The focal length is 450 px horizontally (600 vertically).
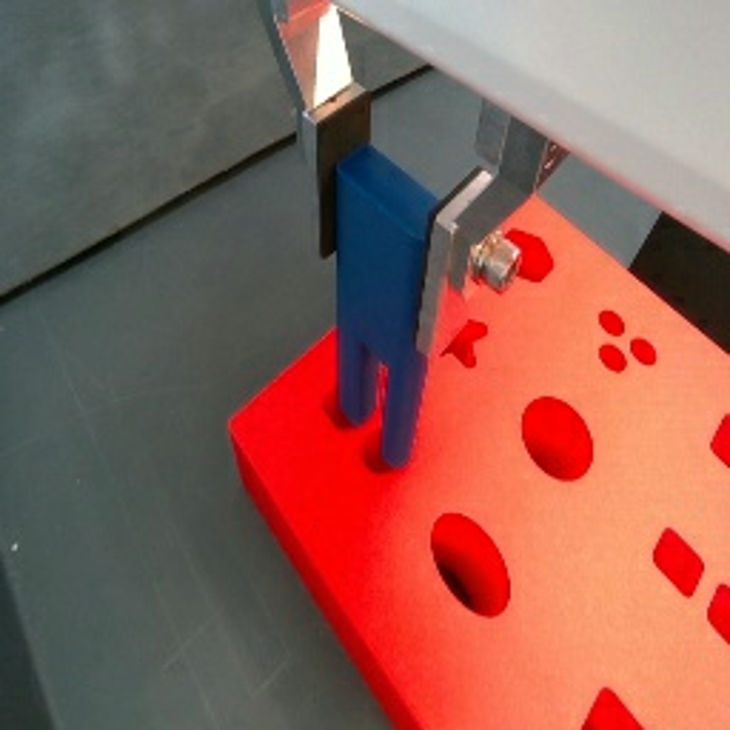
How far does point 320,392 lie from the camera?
0.713ft

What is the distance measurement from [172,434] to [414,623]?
0.521 feet

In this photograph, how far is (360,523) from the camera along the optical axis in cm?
18.9

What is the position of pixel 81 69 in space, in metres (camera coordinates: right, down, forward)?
(-0.184, -0.149, 0.295)

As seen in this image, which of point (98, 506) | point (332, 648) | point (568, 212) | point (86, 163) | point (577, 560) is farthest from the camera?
point (568, 212)

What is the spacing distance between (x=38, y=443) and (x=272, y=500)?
151 mm

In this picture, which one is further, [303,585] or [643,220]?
[643,220]

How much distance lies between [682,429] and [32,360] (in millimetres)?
366

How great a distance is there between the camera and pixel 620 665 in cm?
17.1

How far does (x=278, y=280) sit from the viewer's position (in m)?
0.312

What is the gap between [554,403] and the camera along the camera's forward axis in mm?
225

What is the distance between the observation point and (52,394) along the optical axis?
10.28 inches

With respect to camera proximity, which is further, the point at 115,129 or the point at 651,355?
the point at 115,129

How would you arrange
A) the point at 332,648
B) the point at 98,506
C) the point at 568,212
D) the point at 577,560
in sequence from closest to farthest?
1. the point at 577,560
2. the point at 332,648
3. the point at 98,506
4. the point at 568,212

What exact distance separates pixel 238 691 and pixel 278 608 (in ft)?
0.103

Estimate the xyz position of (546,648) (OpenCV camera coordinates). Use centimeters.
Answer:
(7.4, 8.2, 17.2)

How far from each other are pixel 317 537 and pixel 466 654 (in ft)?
0.219

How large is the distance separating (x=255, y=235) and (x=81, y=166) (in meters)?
0.120

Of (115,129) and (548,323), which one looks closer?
(548,323)

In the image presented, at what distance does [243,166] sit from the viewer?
365mm

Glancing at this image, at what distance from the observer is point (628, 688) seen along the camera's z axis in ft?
0.549

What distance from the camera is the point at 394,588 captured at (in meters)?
0.178

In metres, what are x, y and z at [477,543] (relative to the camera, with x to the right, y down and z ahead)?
(0.053, 0.058, 0.196)
